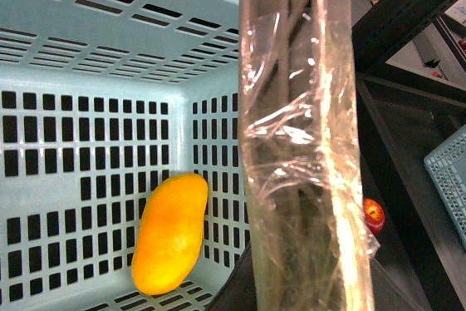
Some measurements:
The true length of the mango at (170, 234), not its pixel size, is 116 mm.
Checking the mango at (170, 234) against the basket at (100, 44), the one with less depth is the basket.
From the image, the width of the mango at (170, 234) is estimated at 61 mm.
